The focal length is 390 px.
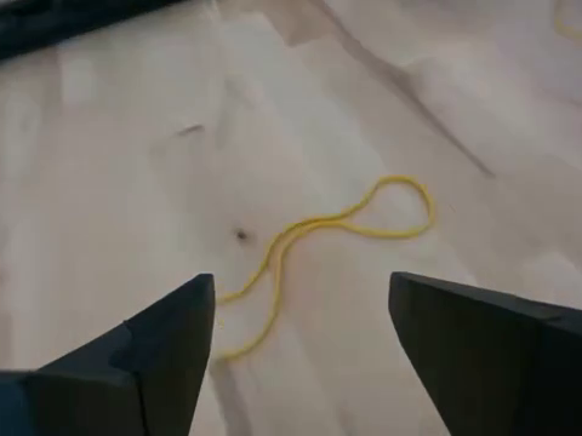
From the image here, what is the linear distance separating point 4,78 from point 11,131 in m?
0.079

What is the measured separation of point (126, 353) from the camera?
0.063m

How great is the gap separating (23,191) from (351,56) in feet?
0.812

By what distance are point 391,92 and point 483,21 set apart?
4.22 inches

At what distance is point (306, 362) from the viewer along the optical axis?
0.571 feet

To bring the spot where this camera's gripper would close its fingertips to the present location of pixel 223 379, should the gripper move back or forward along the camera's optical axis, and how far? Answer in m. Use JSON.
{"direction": "forward", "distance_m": 0.063}

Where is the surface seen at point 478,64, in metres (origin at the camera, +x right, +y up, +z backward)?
(0.128, 0.105, -0.278)

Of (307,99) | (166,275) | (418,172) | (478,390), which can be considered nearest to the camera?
(478,390)

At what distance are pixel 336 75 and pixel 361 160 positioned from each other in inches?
3.25

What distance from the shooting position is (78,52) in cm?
33.4

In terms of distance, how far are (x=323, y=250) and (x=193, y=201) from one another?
8.3 cm

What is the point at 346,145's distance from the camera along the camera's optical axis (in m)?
0.245

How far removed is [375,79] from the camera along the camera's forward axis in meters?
0.278

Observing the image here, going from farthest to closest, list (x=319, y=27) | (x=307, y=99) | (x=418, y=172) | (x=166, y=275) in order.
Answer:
1. (x=319, y=27)
2. (x=307, y=99)
3. (x=418, y=172)
4. (x=166, y=275)

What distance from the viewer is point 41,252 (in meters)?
0.217

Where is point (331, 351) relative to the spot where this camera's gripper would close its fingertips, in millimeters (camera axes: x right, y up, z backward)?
(15, -41, -67)

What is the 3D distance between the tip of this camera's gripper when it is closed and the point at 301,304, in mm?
83

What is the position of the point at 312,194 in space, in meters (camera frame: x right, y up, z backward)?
(0.012, 0.013, -0.226)

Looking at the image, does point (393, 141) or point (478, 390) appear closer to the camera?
point (478, 390)

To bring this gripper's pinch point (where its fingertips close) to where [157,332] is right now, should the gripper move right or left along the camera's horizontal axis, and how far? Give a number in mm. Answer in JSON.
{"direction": "left", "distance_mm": 28}

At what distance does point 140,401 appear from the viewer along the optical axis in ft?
0.202

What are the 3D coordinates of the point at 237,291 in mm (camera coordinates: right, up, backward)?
(-27, -37, -196)

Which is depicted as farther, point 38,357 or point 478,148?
point 478,148

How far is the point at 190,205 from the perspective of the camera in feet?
0.749

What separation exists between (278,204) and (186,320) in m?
0.147

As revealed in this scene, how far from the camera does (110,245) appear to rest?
217 millimetres
